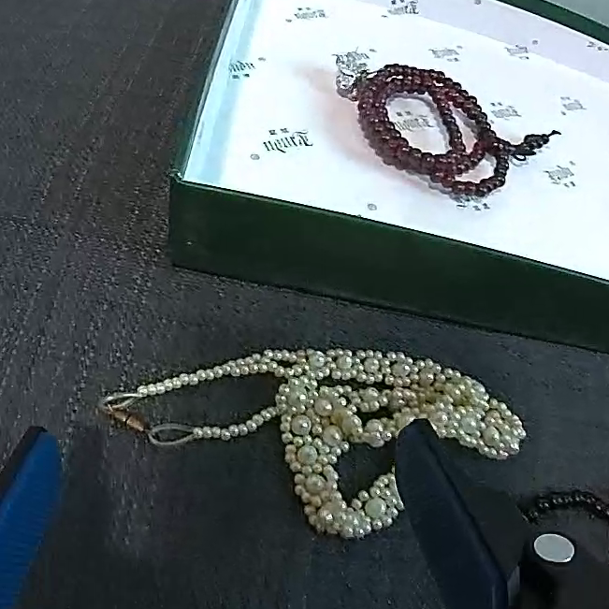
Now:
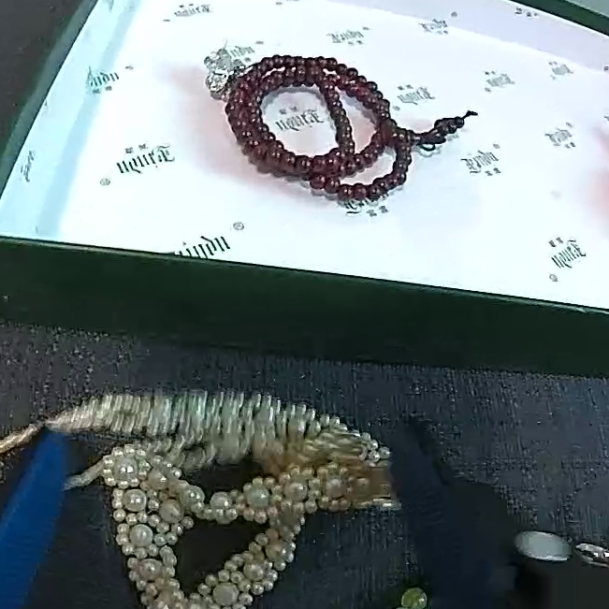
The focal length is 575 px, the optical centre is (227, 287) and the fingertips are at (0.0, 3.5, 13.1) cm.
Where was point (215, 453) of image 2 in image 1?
[365, 389]
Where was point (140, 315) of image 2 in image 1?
[300, 268]
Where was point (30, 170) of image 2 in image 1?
[201, 136]
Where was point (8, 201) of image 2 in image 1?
[191, 160]
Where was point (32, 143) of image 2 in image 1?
[204, 114]
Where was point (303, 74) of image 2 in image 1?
[418, 83]
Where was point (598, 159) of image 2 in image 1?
out of view
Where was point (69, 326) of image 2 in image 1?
[232, 274]
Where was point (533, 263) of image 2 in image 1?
[603, 265]
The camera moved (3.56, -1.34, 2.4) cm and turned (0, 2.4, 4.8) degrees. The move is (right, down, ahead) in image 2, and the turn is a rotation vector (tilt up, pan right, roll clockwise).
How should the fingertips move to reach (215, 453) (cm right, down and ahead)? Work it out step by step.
Same point in image 1: (365, 389)
Lens distortion: small
With the camera's turn undone = (365, 389) rotated by (0, -2.4, -4.8) degrees = (348, 377)
Disparity in x = 348 - 215 = 133 px
Pixels from centre = 348 - 227 = 121 px
Depth = (focal length × move right - pixels from centre × move ahead) / disparity = (575 × 3.56 - 121 × 2.4) / 133 = (2047 - 290.4) / 133 = 1756.6 / 133 = 13.2 cm
Right of the camera = (x - centre x) × depth / focal length = (215 - 227) × 13.2 / 575 = -0.3 cm
Down from the camera = (y - centre y) × depth / focal length = (453 - 287) × 13.2 / 575 = 3.8 cm
Offset = (right, down, depth) - fingertips = (-0.3, 3.8, 13.2) - (0.0, 3.5, 13.1) = (-0.3, 0.3, 0.1) cm
If I closed now, would that point be between the fingertips? yes
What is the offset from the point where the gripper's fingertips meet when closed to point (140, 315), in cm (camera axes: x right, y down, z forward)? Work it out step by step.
Same point in image 1: (300, 268)
Lens distortion: small
With the camera's turn undone = (300, 268) rotated by (0, -2.4, -4.8) degrees = (274, 263)
Disparity in x = 274 - 140 = 134 px
Pixels from centre = 274 - 227 = 47 px
Depth = (focal length × move right - pixels from centre × move ahead) / disparity = (575 × 3.56 - 47 × 2.4) / 134 = (2047 - 112.8) / 134 = 1934.2 / 134 = 14.4 cm
Right of the camera = (x - centre x) × depth / focal length = (140 - 227) × 14.4 / 575 = -2.2 cm
Down from the camera = (y - centre y) × depth / focal length = (315 - 287) × 14.4 / 575 = 0.7 cm
Offset = (right, down, depth) - fingertips = (-2.2, 0.7, 14.4) - (0.0, 3.5, 13.1) = (-2.2, -2.8, 1.3) cm
If I closed now, would that point be between the fingertips? no
